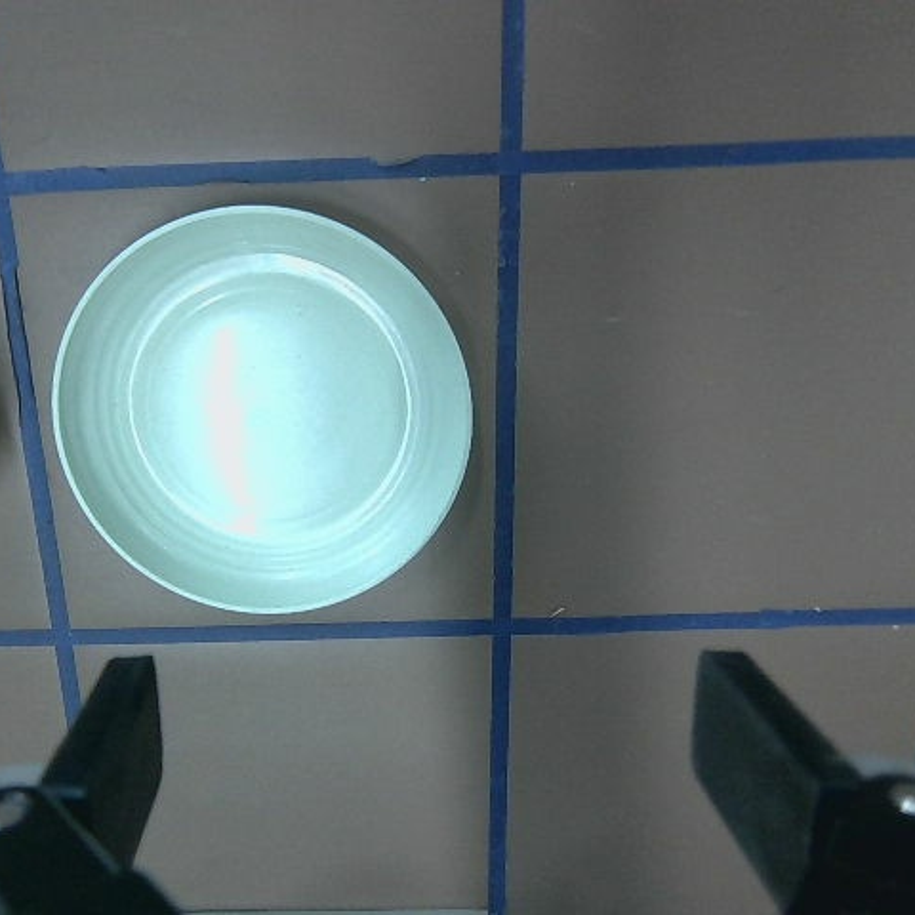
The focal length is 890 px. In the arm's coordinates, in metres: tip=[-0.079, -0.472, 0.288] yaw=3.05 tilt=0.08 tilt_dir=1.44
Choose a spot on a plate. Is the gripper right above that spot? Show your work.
Plate: at (260, 405)
Spot straight below the gripper: (400, 372)
Error right in the image ≈ -0.068 m
Error up in the image ≈ -0.016 m
Image right, in the arm's axes = (cos(yaw), sin(yaw)) = (cos(3.05), sin(3.05)) = (-0.996, 0.091)
Image up, in the arm's axes = (-sin(yaw), cos(yaw)) = (-0.091, -0.996)
Move = error right × image right + error up × image up = -0.068 × (-0.996, 0.091) + (-0.016) × (-0.091, -0.996) = (0.069, 0.010) m
Target = tip + move = (-0.079, -0.472) + (0.069, 0.010) = (-0.010, -0.462) m
Length of the move = √(0.069² + 0.010²) = 0.070 m
Lined up (within 0.02 m)? 0.070 ≥ 0.02, so no
